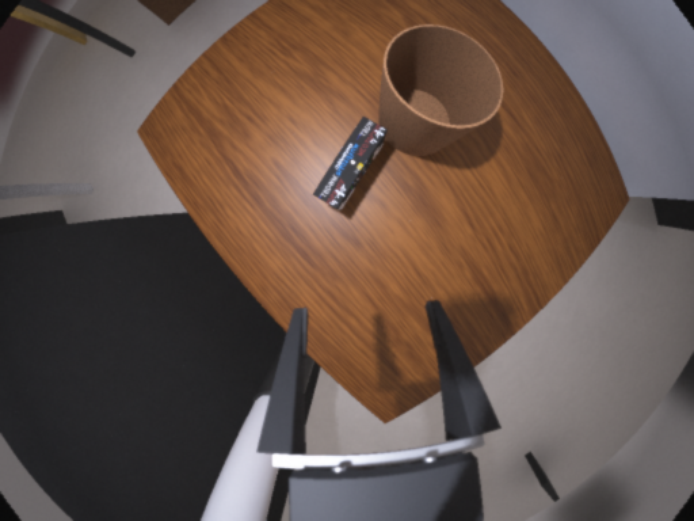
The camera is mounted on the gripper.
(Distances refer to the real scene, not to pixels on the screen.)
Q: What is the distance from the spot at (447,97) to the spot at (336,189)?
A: 0.209 m.
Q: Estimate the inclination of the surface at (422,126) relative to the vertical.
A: 1°.
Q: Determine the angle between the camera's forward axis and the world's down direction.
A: 12°.
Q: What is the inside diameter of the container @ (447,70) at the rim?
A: 0.112 m.
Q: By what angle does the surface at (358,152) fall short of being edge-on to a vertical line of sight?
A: 90°.
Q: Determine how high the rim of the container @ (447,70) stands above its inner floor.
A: 0.149 m.
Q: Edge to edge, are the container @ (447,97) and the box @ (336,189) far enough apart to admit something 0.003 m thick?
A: Yes.
